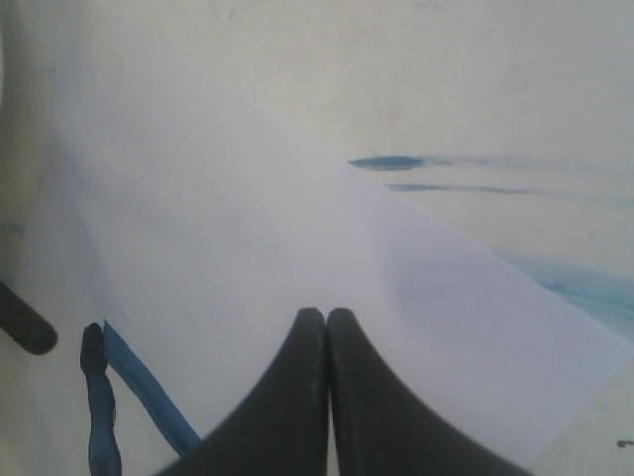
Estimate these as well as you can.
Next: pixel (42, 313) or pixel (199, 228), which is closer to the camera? Pixel (199, 228).
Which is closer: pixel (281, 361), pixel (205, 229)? Pixel (281, 361).
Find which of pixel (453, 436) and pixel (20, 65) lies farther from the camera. Pixel (20, 65).
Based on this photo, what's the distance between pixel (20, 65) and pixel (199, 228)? 10.2 cm.
